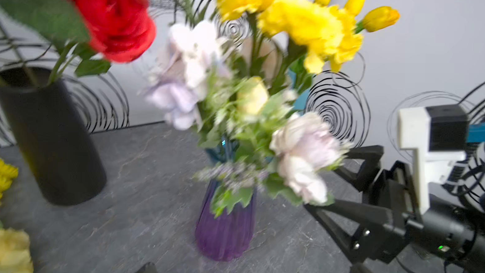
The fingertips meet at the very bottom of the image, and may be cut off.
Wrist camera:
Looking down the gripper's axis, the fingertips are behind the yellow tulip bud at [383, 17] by 35 centimeters.
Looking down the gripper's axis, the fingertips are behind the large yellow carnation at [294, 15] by 12 centimeters.
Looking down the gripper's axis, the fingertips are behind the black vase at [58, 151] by 22 centimeters.
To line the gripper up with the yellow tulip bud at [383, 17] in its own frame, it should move 22 centimeters right and 12 centimeters up.
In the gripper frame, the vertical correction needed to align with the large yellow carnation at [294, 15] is 10 centimeters up.
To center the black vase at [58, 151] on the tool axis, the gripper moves 30 centimeters left and 6 centimeters down.
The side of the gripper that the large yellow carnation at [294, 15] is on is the right.
